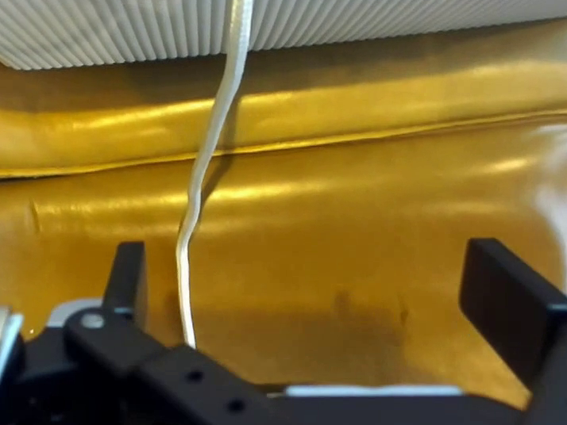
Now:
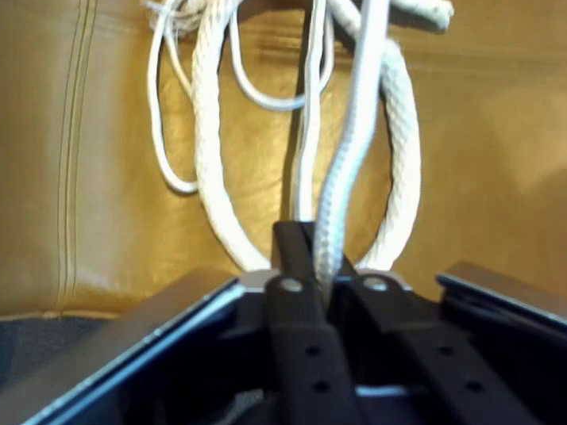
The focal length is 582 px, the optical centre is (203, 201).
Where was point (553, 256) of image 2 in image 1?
out of view
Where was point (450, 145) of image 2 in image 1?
out of view
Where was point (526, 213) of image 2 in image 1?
out of view
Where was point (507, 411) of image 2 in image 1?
on the gripper
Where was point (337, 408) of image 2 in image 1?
on the gripper
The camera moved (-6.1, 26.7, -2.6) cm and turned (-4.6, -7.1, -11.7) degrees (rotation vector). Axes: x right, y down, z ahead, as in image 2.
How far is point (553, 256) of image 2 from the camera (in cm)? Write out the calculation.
Same point in image 1: out of view, so can't triangulate
Estimated depth: about 38.9 cm
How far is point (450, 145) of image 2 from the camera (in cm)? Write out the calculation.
Same point in image 1: out of view, so can't triangulate
Estimated depth: about 39.6 cm
